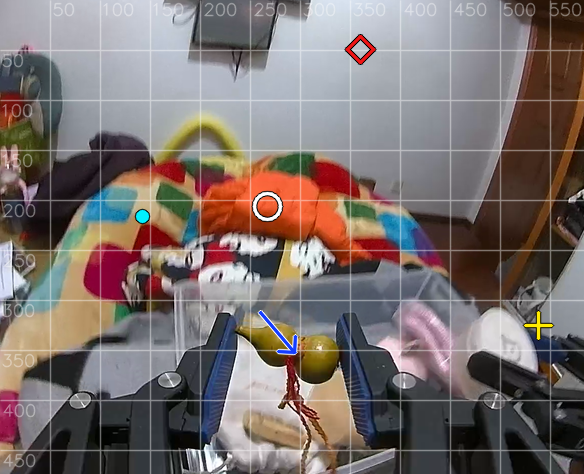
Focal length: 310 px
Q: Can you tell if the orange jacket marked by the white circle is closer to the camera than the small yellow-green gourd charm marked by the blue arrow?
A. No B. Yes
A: A
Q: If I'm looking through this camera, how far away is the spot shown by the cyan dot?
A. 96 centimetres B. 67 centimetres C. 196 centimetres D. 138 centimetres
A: B
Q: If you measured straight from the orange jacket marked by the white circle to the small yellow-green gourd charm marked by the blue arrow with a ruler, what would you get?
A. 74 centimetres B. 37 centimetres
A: B
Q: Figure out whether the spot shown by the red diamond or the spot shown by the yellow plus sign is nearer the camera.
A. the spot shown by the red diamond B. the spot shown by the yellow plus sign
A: B
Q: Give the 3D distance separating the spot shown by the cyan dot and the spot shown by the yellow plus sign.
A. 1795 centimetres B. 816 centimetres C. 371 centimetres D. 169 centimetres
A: D
